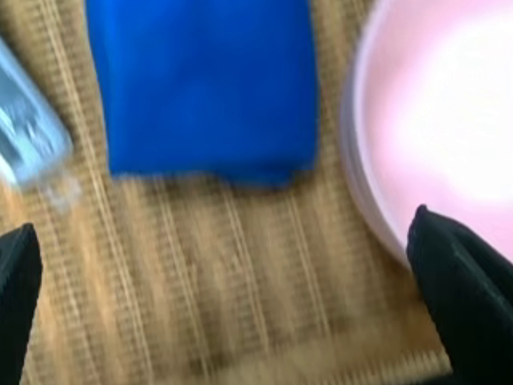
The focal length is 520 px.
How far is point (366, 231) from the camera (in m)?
0.250
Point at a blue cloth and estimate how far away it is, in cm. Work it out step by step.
Pixel: (201, 36)
Opposite edges: (98, 75), (315, 75)
Size in the image = 315 − 98 = 217 px
Physical size ≈ 8.9 cm
Distance = focal length × physical size / size in the image = 520 × 8.9 / 217 = 21.3 cm
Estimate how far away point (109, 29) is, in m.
0.199
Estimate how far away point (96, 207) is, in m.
0.245
